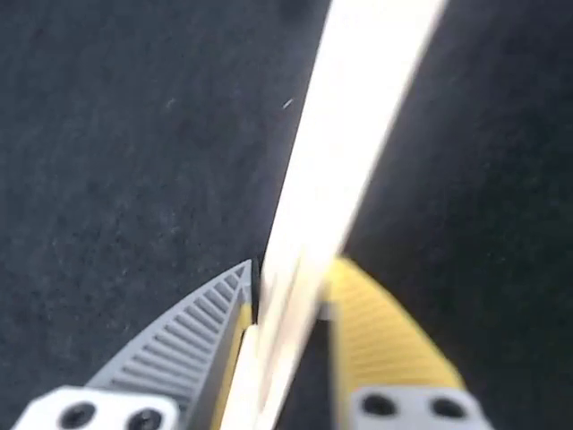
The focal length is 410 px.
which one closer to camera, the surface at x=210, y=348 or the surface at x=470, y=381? surface at x=210, y=348
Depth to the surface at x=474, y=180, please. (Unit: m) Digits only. 0.104
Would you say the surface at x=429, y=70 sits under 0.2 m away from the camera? yes
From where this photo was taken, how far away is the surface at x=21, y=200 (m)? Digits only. 0.114
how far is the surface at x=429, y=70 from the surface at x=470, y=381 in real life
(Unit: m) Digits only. 0.087
